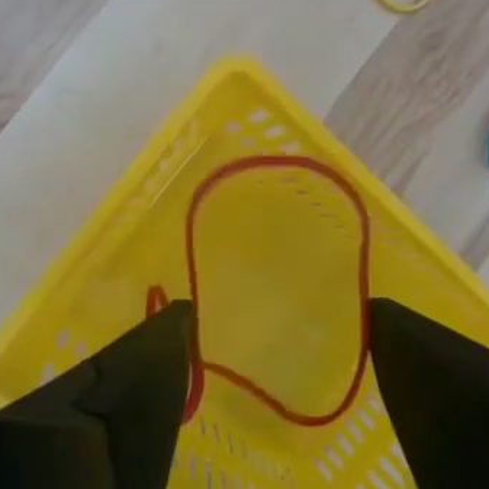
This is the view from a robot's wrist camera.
gripper tip distance to the yellow basket at (279,280) - 8.3 centimeters
